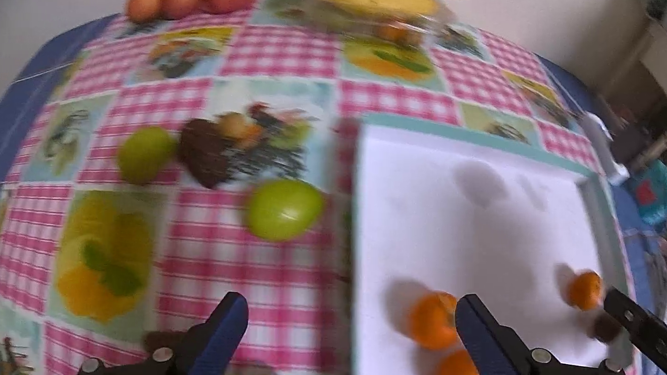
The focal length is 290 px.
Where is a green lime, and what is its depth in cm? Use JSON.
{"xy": [283, 207], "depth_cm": 16.6}
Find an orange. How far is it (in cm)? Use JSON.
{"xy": [431, 317], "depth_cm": 15.2}
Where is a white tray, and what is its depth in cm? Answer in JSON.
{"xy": [459, 211], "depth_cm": 22.1}
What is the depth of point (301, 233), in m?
0.177
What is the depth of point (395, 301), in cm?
18.3
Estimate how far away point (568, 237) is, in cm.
23.3
